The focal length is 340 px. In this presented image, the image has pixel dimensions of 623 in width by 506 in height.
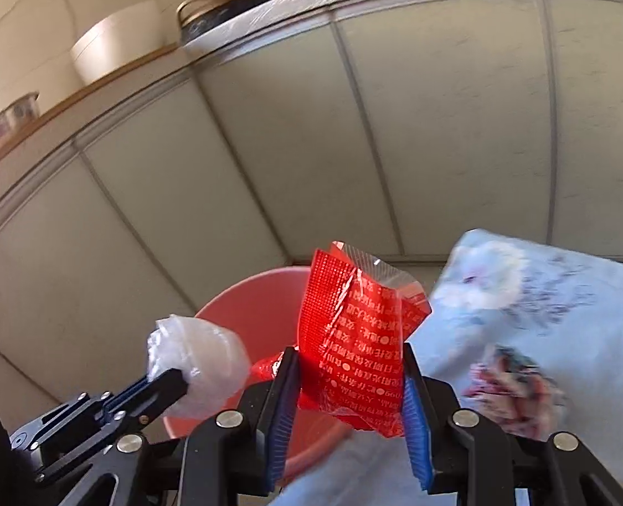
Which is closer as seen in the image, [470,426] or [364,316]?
[470,426]

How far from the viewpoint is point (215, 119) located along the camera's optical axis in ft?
2.676

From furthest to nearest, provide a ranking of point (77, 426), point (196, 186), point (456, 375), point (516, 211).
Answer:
point (196, 186) > point (516, 211) > point (456, 375) > point (77, 426)

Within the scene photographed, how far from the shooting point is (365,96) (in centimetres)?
64.8

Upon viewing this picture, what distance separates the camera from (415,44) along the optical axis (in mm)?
530

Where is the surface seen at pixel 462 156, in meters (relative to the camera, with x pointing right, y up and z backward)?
(0.317, 0.209, -0.656)

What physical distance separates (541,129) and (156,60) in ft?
2.710

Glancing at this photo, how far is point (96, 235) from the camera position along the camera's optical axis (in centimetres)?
55.0

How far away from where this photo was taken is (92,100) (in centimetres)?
50.0

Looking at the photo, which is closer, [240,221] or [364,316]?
[364,316]

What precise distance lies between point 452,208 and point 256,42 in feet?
1.946

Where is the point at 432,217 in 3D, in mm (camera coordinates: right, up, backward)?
(294, 90, -796)

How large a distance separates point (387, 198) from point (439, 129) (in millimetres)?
225

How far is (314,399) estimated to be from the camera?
108 mm

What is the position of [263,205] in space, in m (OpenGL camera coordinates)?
(-0.139, 0.139, -0.982)

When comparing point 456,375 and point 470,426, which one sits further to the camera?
point 456,375

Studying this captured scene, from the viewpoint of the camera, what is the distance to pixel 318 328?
105 millimetres

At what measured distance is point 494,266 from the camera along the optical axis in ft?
0.874

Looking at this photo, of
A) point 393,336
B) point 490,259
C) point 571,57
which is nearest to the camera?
point 393,336

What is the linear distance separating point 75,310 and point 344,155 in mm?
658

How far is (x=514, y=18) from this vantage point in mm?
413

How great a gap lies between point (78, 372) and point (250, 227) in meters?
0.602

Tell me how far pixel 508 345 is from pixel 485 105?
0.528 meters
